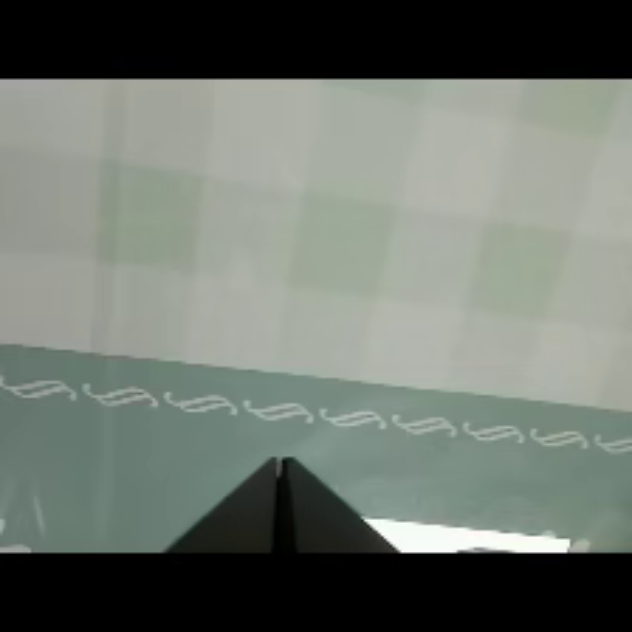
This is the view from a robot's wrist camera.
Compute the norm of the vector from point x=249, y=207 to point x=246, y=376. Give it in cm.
7.9 centimeters

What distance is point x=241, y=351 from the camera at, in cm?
29.6 centimeters

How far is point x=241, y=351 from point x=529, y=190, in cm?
14.5 centimeters

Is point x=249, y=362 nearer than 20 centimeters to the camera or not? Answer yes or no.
No

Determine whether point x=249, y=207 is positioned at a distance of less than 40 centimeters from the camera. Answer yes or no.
Yes

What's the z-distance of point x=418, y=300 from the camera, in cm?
29.6 centimeters

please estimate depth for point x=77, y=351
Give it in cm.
28.5 centimeters

